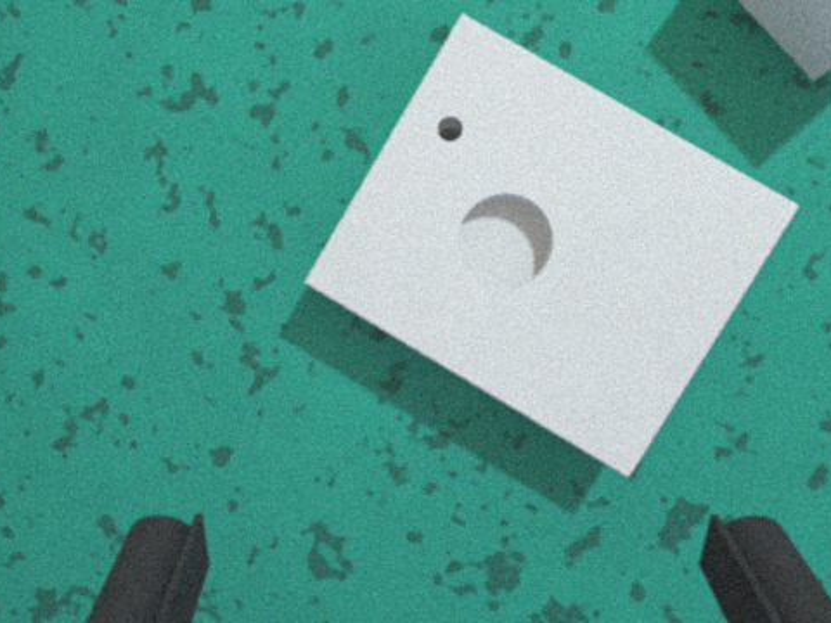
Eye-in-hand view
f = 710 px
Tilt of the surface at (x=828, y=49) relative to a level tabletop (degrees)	90°
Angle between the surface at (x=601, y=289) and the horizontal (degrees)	0°
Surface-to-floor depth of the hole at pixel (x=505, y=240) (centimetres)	0.9 centimetres
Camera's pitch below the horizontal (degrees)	87°
